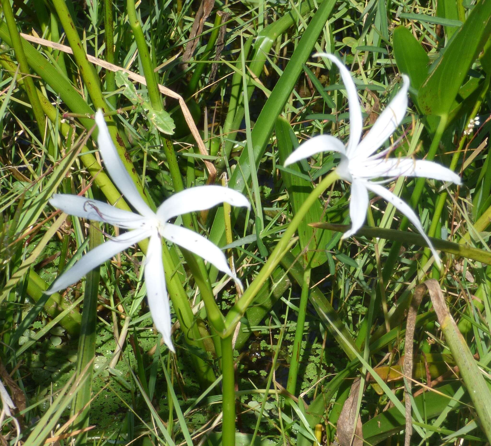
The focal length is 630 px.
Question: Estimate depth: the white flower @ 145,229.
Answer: approximately 0.343 m

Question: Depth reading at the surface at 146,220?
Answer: approximately 0.343 m

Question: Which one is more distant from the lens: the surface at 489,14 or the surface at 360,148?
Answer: the surface at 489,14

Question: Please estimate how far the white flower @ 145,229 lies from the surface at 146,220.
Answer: approximately 0.005 m

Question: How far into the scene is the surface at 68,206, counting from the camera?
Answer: approximately 0.341 m

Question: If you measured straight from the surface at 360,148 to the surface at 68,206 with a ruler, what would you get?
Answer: approximately 0.167 m

